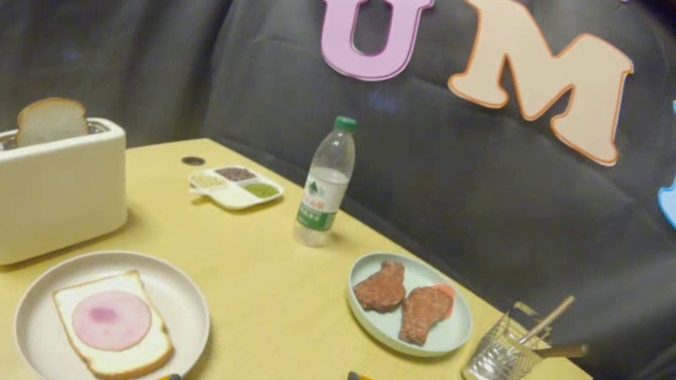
> Can you tell how far the worktop at 276,321 is from the camera?
14 inches
> Find out if the plate at 45,352 is farther than 20 inches from the camera
Yes or no?
No
> At what distance from the camera does the toaster at 45,188 appear?
10 inches
> depth of the bread at 112,324
9 inches
> What is the depth value of the surface at 256,329?
13 inches
> Seen from the camera, which is farther off, the surface at 404,169 or the surface at 229,339?
The surface at 404,169
> Please identify which of the surface at 84,257 and the surface at 82,238 is nearest the camera.
The surface at 84,257
